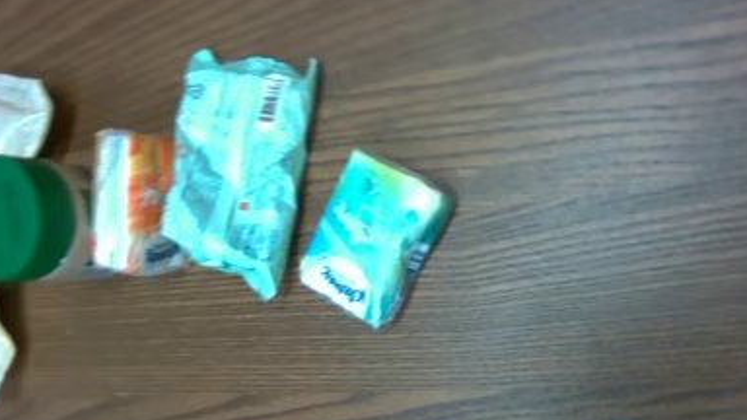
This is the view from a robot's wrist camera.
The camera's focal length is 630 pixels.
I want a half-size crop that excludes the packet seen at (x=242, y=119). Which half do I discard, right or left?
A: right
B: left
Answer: B: left
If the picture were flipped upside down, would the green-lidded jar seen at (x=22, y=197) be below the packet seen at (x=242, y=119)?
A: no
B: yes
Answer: A: no
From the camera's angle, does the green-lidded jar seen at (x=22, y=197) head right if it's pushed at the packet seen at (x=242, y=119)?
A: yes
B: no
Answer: A: yes
